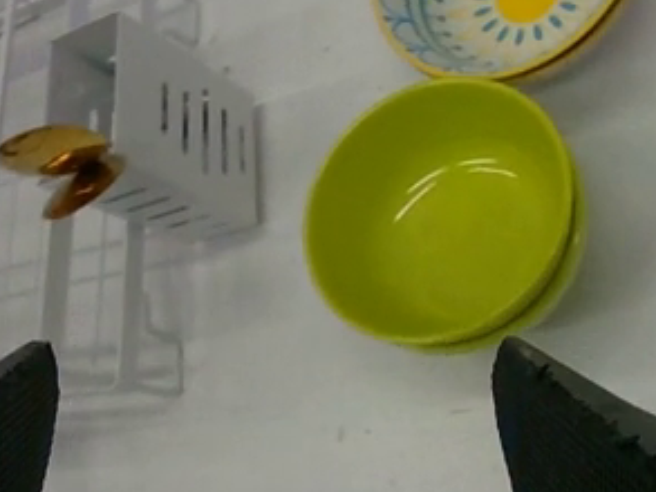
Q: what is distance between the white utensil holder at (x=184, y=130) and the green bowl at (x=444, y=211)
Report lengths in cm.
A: 13.7 cm
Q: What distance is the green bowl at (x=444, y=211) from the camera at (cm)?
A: 40.1 cm
